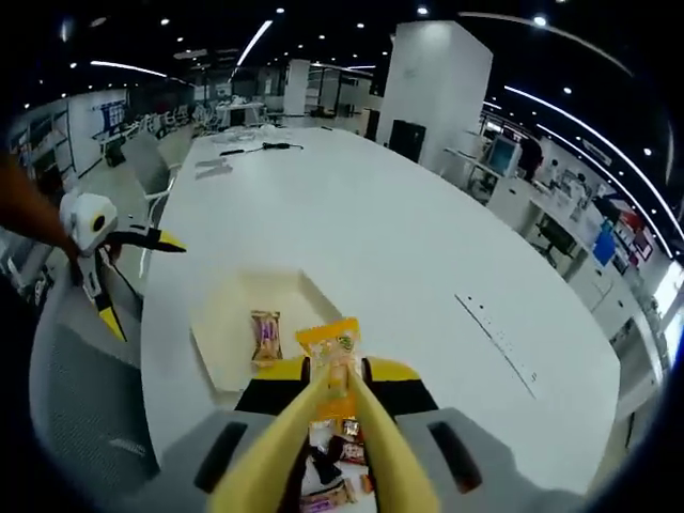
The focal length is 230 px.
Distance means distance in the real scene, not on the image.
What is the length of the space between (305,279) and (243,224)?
241 millimetres

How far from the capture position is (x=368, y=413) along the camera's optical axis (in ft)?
0.21

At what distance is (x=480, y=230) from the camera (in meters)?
0.66

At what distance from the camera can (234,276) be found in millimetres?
338

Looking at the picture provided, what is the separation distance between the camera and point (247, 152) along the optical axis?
0.92 meters

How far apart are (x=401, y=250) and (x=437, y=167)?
272.1 centimetres

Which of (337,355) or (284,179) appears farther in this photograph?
(284,179)

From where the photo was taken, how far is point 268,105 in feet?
15.83

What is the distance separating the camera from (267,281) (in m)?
0.36

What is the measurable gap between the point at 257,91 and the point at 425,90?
472.8 centimetres

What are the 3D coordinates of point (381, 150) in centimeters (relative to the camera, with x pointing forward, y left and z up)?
(125.3, -26.3, 67.3)

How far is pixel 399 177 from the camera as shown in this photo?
0.88m

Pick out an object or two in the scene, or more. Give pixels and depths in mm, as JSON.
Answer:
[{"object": "orange snack packet", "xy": [330, 344], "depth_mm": 133}, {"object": "purple packet", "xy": [264, 335], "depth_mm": 275}, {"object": "tray", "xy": [219, 321], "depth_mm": 298}]

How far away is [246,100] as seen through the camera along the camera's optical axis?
14.111ft

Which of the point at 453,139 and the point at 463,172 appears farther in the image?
the point at 463,172

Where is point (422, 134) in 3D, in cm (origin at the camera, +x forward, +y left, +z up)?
(230.6, -103.0, 153.2)

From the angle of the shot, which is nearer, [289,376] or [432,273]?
[289,376]

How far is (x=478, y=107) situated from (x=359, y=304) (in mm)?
3533
